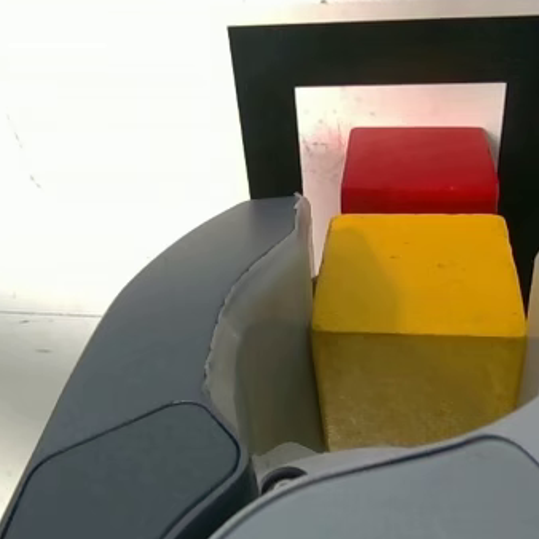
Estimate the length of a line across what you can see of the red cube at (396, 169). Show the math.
Actual span ≈ 4.0 cm
Endpoints: (343, 169), (495, 169)
Apparent span = 495 - 343 = 152 px
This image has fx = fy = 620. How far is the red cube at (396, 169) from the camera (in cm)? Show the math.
Depth = focal length × actual span / apparent span = 620 × 4.0 / 152 = 16.3 cm
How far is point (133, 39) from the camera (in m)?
0.18
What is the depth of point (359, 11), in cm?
17.2
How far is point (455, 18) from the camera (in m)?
0.17
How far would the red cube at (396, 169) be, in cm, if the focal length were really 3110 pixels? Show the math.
Depth = focal length × actual span / apparent span = 3110 × 4.0 / 152 = 81.8 cm
